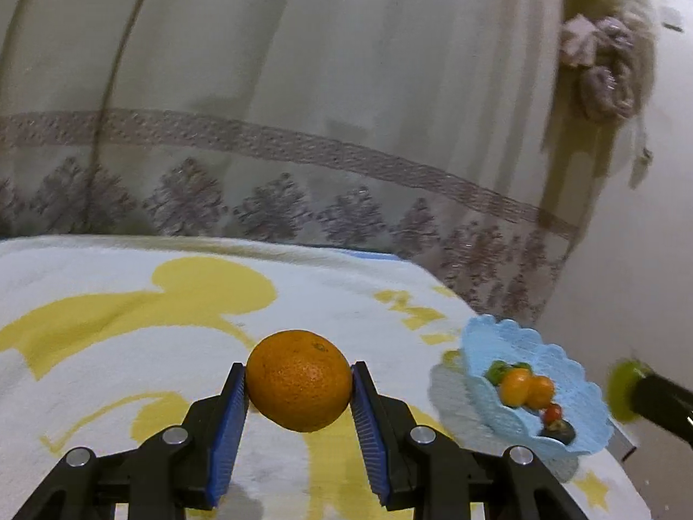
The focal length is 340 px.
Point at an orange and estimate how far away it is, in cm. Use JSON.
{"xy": [297, 377], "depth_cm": 10.3}
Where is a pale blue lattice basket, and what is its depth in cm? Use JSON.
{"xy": [488, 340], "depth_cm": 35.2}
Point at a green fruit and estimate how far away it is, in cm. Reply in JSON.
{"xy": [500, 367], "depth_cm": 31.6}
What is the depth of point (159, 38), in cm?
33.7
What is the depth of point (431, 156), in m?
0.594
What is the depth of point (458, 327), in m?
0.418
